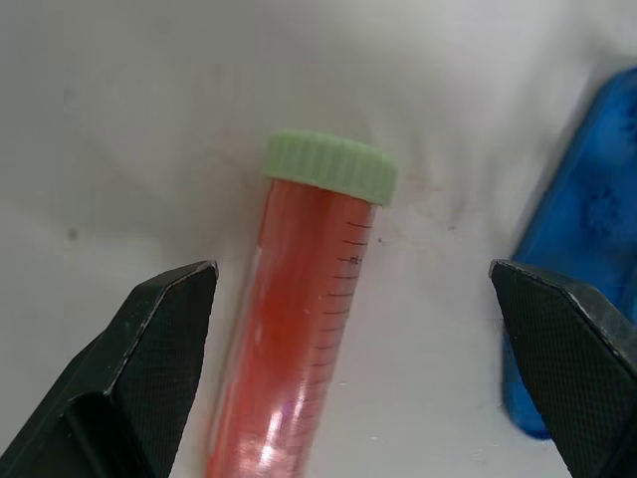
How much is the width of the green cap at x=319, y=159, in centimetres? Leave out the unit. 1.2
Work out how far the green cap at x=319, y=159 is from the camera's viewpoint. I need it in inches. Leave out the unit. 3.5
